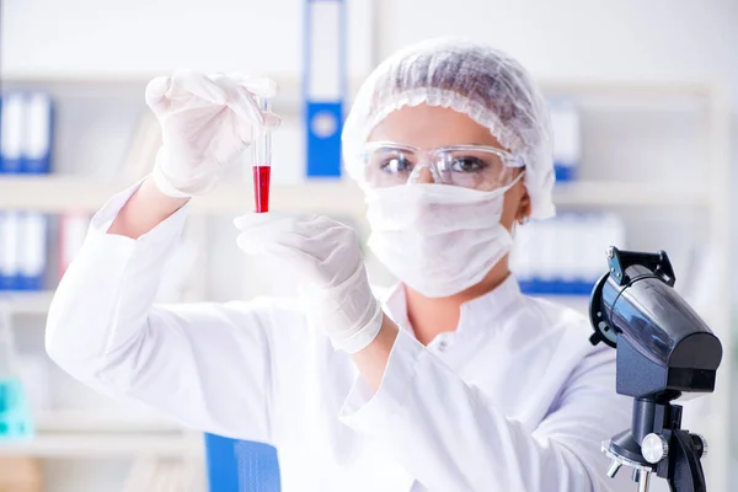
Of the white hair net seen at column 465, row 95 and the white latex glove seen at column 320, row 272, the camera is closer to the white latex glove.
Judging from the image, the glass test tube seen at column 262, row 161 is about 0.12 metres long.
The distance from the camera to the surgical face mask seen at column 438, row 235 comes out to 1.65 metres.
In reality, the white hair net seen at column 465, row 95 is 0.23 metres wide.
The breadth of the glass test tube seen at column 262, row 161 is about 0.02 metres.
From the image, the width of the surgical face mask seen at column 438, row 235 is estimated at 0.17 metres.
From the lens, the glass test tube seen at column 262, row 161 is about 1.39 metres away.
